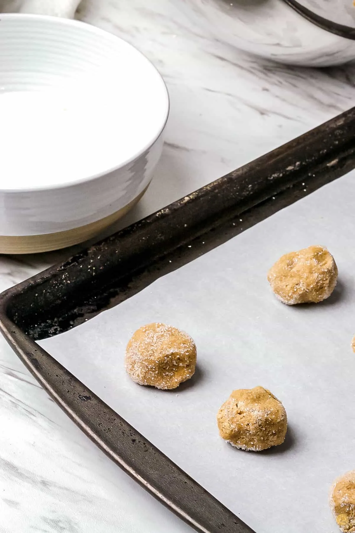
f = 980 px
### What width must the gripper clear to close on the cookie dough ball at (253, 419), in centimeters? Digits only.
3.8

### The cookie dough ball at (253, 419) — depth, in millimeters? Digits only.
531

